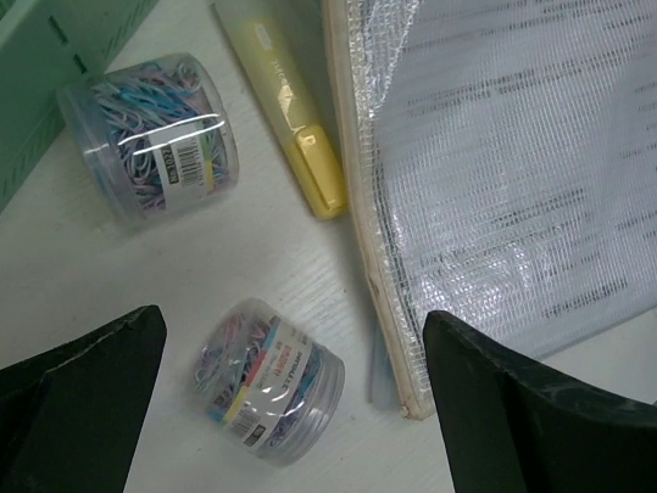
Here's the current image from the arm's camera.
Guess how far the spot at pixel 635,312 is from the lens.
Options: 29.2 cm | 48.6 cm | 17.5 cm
29.2 cm

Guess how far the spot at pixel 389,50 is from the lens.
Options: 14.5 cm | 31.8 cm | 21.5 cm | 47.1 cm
21.5 cm

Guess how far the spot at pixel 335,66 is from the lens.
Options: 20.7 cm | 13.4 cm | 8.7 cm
20.7 cm

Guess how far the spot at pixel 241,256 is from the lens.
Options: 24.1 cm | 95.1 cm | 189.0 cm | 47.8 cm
24.1 cm

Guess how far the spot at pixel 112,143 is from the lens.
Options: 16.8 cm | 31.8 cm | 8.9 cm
16.8 cm

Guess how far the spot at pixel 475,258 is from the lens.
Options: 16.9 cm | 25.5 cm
25.5 cm

